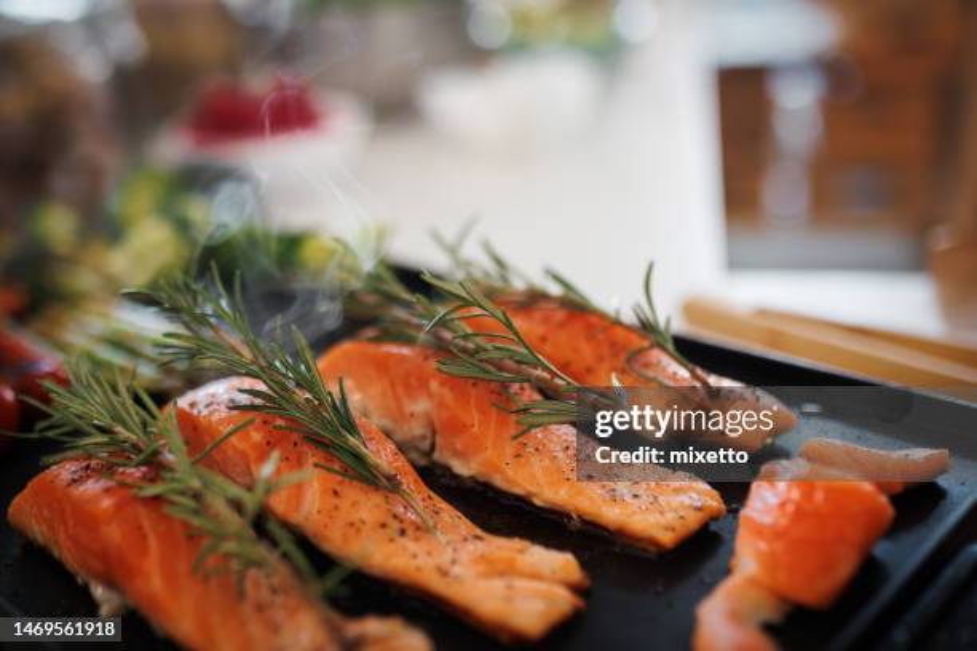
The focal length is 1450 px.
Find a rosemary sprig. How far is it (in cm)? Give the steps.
Position in the image: (273, 370)
Edges: (158, 284), (430, 520)
Apparent size = √((430 - 158)² + (520 - 284)²) = 360 px
Real size ≈ 10.9 cm
Distance = focal length × real size / apparent size = 1450 × 10.9 / 360 = 43.9 cm
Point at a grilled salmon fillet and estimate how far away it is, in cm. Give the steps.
Position in the image: (387, 522)
Edges: (176, 404), (565, 618)
Apparent size = √((565 - 176)² + (618 - 404)²) = 444 px
Real size ≈ 12.3 cm
Distance = focal length × real size / apparent size = 1450 × 12.3 / 444 = 40.2 cm
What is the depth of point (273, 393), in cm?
43.2
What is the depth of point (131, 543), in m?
0.393
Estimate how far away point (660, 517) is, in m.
0.405
